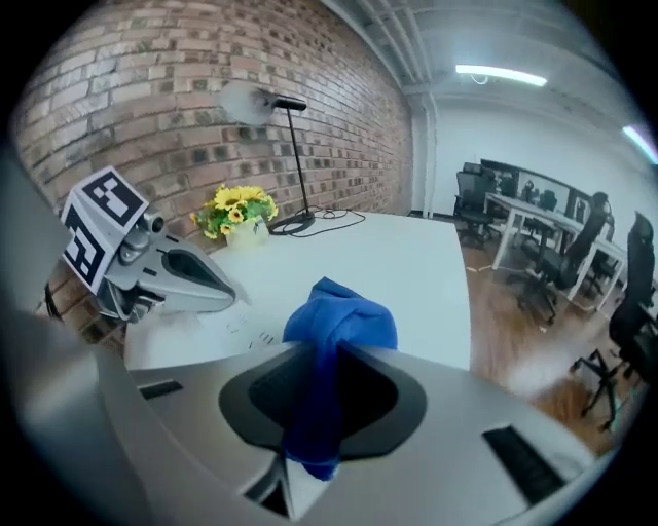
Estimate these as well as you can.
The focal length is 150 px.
Say how far the surface at column 448, row 143 is from the surface at column 203, row 194. Answer in m. Use a full sentence.
=> The estimated distance from the surface at column 203, row 194 to the surface at column 448, row 143 is 3.765 m.
Can you see whether the surface at column 203, row 194 or the surface at column 366, row 144 is farther from the camera? Use a full sentence.
=> Checking the surface at column 203, row 194 against the surface at column 366, row 144, the farther from the camera turns out to be the surface at column 366, row 144.
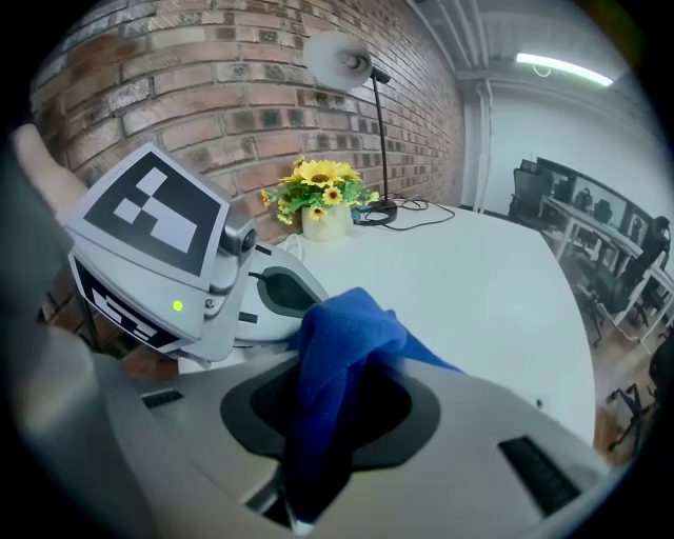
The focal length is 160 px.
Say how far the surface at column 281, row 173 is from the surface at column 273, row 132. Answer in m. Use a full sentence.
=> The estimated distance from the surface at column 273, row 132 to the surface at column 281, row 173 is 0.096 m.
Can you see whether the surface at column 388, row 295 or the surface at column 273, row 132 is farther from the camera? Use a full sentence.
=> Checking the surface at column 388, row 295 against the surface at column 273, row 132, the farther from the camera turns out to be the surface at column 273, row 132.
